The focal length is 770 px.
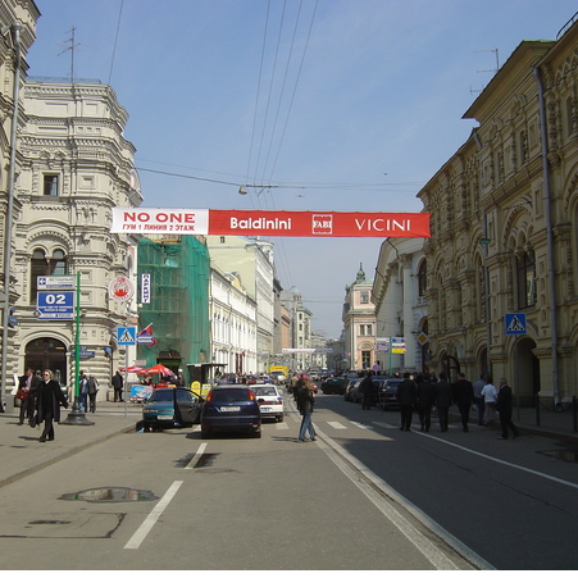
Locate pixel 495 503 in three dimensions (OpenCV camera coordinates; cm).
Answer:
(274, 285, 1037)

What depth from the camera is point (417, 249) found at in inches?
2752

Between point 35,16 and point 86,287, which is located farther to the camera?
point 86,287

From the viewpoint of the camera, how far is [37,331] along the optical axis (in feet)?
131

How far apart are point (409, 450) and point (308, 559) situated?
10.5m

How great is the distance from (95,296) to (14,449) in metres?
24.3

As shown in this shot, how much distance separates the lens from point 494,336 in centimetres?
3558

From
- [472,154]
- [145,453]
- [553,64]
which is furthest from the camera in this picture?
[472,154]

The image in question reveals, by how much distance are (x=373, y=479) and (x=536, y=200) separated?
20606mm

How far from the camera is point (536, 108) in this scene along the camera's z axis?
30.6 metres

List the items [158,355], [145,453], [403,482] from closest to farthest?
[403,482] → [145,453] → [158,355]

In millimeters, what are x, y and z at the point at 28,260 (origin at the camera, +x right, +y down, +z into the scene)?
(-13878, -1503, 40401)

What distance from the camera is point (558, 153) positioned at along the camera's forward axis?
93.1 ft

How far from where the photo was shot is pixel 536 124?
1205 inches

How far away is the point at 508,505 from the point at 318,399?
47.0 m

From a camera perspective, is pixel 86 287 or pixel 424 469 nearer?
pixel 424 469

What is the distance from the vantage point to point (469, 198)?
41059 millimetres

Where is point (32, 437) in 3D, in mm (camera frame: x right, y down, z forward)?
(-6545, 3798, 19383)

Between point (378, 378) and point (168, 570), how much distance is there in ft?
125

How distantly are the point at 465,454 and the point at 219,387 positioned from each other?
26.9ft

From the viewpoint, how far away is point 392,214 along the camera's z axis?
2216 centimetres

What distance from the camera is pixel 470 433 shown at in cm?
2257

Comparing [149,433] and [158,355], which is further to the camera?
[158,355]
